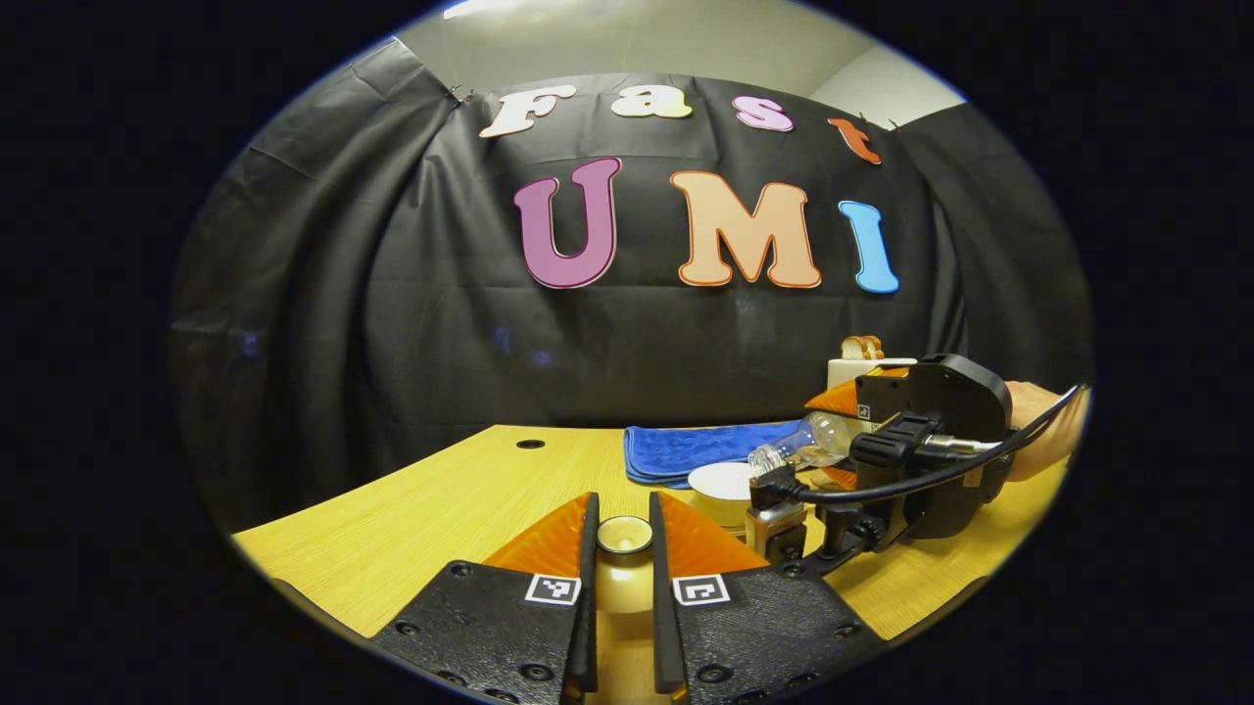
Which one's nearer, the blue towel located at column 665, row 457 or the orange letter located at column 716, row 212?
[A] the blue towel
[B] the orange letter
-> [A] the blue towel
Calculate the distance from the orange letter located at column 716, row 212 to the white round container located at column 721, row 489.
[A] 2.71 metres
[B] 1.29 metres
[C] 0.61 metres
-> [C] 0.61 metres
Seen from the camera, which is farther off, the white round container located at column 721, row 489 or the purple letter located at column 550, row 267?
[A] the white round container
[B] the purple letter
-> [B] the purple letter
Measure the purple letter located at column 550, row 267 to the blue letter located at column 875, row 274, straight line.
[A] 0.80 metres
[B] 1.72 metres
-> [A] 0.80 metres
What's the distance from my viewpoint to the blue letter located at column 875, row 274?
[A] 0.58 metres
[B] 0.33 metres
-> [A] 0.58 metres
